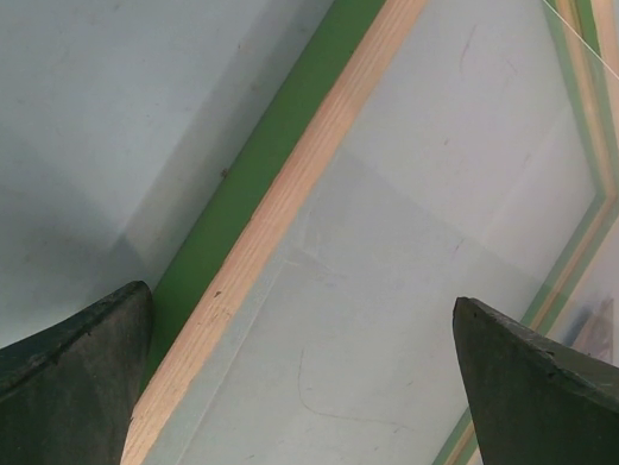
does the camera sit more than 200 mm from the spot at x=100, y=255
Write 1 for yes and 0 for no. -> 0
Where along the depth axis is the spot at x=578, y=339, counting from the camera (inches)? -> Around 21.0 in.
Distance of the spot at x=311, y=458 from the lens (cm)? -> It's about 26.0 cm away.
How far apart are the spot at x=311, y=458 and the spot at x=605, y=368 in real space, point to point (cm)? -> I'd say 19.9 cm.
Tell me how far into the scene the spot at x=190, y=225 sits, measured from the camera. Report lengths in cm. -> The camera is 15.3 cm from the spot at x=190, y=225.
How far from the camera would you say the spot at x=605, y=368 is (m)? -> Depth: 0.092 m.
